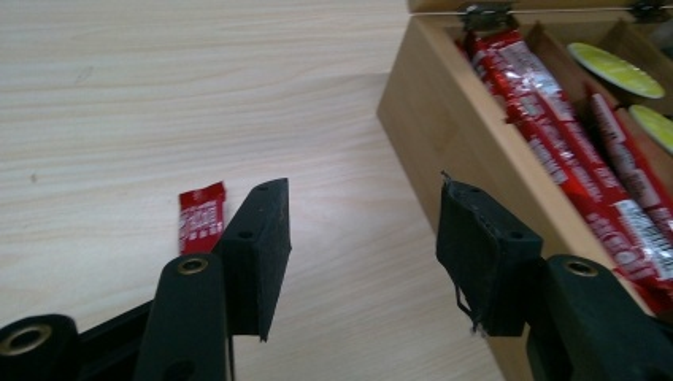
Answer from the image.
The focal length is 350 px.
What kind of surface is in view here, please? Pale wood-grain surface
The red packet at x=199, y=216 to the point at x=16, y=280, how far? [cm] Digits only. 8.1
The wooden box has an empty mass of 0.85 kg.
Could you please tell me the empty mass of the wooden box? 0.85 kg
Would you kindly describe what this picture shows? Two black gripper fingers reach over a pale wood-grain surface, with a red packet lying on the left and an open wooden box of red packets and yellow-green items on the right.
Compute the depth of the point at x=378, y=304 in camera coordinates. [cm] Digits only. 17.3
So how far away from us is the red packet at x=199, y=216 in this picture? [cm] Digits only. 17.5
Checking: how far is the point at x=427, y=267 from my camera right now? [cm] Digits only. 18.8
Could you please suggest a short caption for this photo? Gripper beside a box of packets
